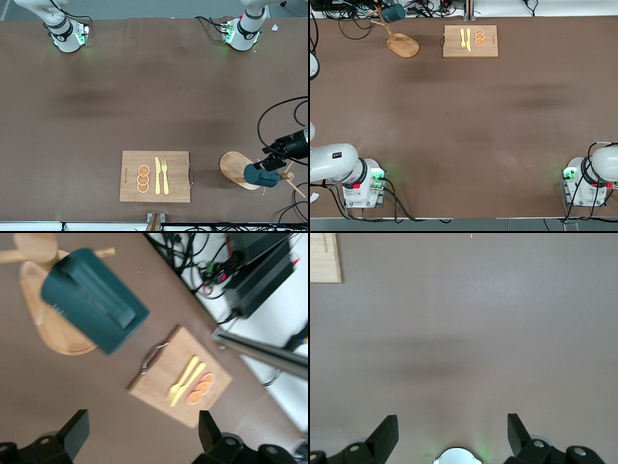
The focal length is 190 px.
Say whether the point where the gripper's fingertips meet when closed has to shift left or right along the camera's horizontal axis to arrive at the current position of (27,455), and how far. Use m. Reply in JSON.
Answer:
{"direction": "left", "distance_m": 0.059}

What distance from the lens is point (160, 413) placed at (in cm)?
61.8

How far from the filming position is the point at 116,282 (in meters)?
0.186

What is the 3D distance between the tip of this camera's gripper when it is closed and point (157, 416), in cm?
47.8

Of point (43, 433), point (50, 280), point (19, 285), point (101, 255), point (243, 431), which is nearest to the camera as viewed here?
point (50, 280)

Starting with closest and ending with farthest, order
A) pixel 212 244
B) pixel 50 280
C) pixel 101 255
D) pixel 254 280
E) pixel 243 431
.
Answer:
pixel 50 280 → pixel 101 255 → pixel 212 244 → pixel 254 280 → pixel 243 431

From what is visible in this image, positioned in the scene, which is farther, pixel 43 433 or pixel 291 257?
pixel 291 257

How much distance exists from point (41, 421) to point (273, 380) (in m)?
0.926

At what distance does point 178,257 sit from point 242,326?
1.155 feet

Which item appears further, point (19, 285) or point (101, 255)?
point (19, 285)

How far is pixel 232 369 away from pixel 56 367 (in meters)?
0.595

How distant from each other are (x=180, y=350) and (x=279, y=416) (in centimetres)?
84.7

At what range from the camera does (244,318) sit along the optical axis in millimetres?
593

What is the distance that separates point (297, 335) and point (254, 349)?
515mm

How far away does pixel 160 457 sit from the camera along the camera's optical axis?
68.9 centimetres

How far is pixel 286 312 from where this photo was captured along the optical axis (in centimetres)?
75.5

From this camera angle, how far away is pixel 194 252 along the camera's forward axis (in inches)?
19.41

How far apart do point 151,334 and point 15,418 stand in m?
0.377

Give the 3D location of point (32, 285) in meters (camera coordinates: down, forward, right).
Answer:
(-0.123, 0.352, -0.233)

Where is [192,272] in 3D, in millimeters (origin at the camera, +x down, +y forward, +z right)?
(-214, 510, 101)

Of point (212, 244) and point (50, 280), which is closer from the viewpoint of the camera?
point (50, 280)

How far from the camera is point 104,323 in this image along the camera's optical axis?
18.8 centimetres

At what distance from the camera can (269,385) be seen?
2.847 ft

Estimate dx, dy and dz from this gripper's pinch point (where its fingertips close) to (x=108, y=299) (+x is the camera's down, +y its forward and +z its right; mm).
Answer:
(-111, 13, -34)

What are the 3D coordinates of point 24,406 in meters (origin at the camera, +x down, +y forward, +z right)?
(0.129, 0.423, -0.300)

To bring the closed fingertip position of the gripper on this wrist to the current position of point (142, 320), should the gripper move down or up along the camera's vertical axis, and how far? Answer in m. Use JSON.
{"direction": "up", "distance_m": 0.096}

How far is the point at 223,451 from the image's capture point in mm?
96
